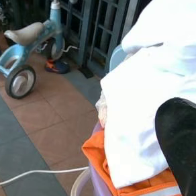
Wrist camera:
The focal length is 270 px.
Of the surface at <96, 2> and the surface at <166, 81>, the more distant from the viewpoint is the surface at <96, 2>.
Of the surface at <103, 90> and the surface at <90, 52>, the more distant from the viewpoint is the surface at <90, 52>.
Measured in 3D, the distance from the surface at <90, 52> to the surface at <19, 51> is 1.3 ft.
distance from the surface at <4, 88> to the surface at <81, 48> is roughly 1.5 ft
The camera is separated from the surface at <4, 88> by 4.3 ft.
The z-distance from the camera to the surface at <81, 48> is 4.8 ft.
